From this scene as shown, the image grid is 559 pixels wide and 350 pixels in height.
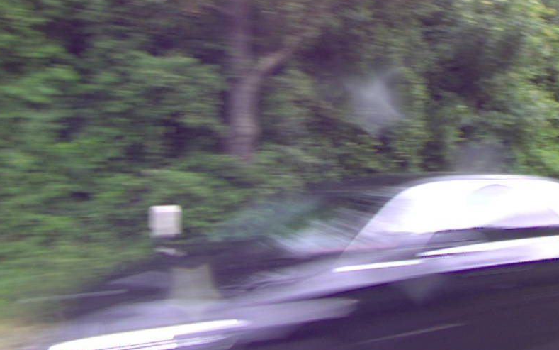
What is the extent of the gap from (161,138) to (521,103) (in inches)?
327

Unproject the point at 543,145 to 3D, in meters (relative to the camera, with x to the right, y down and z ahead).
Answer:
(5.79, -0.65, 16.21)

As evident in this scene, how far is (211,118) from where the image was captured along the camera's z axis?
9.72m

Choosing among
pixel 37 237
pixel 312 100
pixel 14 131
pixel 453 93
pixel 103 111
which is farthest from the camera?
pixel 453 93

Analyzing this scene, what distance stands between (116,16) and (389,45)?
533 centimetres

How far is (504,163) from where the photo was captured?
50.4 feet

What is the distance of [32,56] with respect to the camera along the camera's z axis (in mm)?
9432

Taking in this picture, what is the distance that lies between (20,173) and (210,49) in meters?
3.21

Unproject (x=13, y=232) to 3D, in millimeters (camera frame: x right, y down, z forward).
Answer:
(-3369, 702, 8555)

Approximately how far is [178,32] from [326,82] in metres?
4.49

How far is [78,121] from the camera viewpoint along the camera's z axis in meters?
10.7

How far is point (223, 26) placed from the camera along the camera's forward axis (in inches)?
390

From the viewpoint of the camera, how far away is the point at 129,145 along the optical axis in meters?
10.1

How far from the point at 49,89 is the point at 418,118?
292 inches

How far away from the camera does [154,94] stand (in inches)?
397

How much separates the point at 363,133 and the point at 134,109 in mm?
5173

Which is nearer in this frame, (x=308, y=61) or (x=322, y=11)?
(x=322, y=11)

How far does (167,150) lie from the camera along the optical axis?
1036 cm

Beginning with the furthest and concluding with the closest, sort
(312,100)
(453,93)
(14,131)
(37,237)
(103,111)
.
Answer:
(453,93) → (312,100) → (103,111) → (14,131) → (37,237)

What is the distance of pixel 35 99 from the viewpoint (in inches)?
365

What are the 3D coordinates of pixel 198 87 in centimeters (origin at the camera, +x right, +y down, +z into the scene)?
(-112, -115, 946)

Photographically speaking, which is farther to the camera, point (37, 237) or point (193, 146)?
point (193, 146)

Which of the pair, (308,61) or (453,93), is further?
(453,93)
